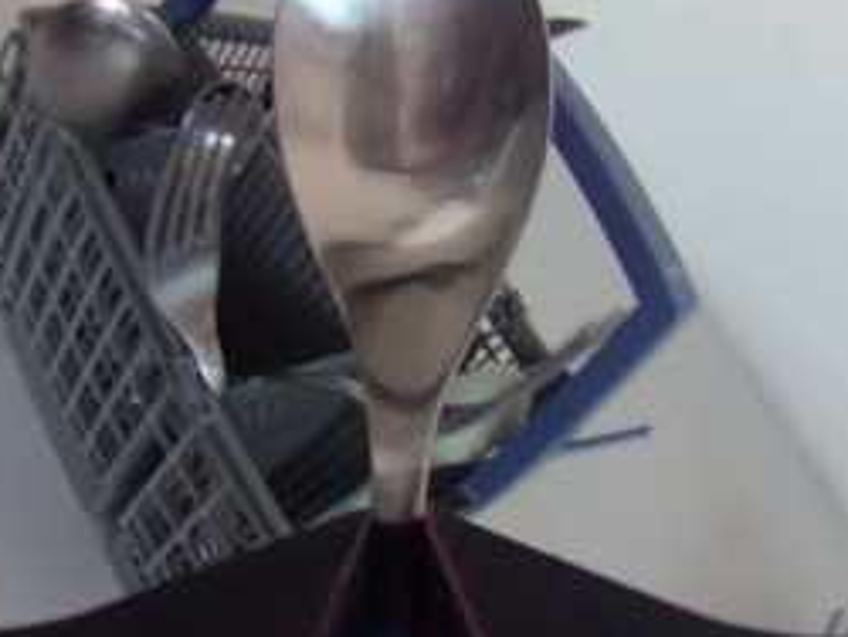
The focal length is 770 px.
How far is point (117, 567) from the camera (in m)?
0.263
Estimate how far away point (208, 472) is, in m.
0.198
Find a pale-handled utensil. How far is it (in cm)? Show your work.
Location: (412, 45)
Endpoints: (296, 204), (530, 204)
Apparent size = 530 - 296 = 234 px
Real size ~ 3.0 cm
Depth = focal length * real size / apparent size = 770 * 3.0 / 234 = 9.9 cm
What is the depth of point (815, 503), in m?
0.661
